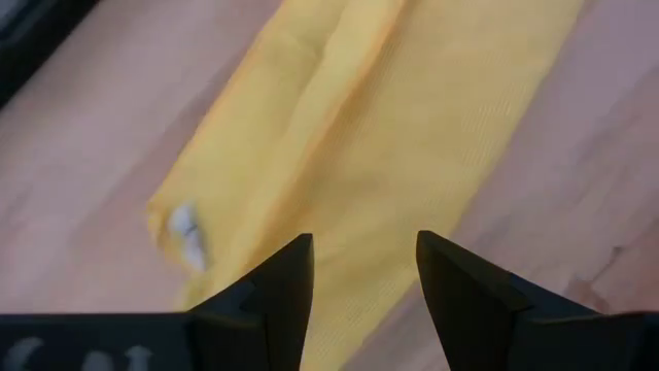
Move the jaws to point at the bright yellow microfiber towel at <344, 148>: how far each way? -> Left 0.4 cm, up 1.2 cm
